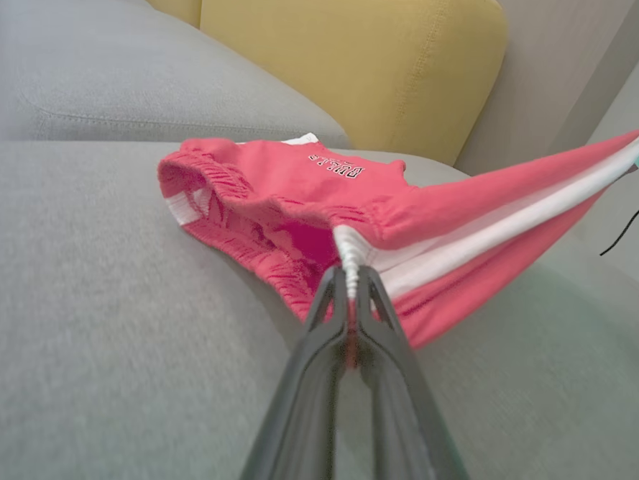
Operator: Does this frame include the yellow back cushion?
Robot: Yes
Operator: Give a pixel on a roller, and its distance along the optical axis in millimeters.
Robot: Not in the image
